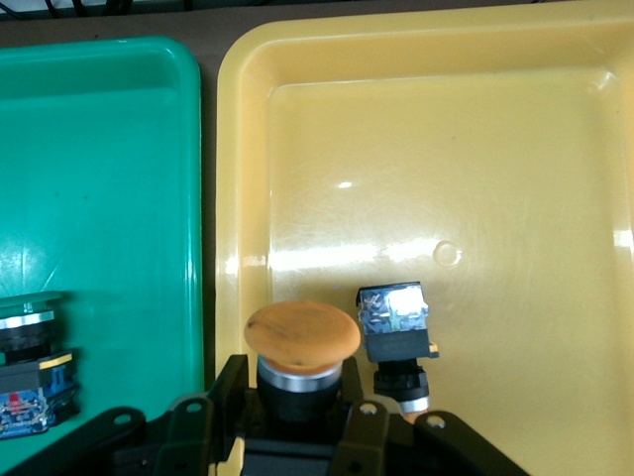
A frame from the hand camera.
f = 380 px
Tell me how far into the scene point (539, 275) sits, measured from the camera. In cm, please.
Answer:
The camera is 22.6 centimeters from point (539, 275).
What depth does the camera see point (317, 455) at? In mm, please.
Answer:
About 113 millimeters from the camera.
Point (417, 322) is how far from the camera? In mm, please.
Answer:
It's roughly 202 millimeters from the lens.
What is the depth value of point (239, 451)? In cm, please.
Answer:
That's 19.6 centimeters.
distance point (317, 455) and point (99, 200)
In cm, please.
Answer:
Approximately 21.5 centimeters.
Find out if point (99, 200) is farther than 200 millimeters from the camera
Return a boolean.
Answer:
True
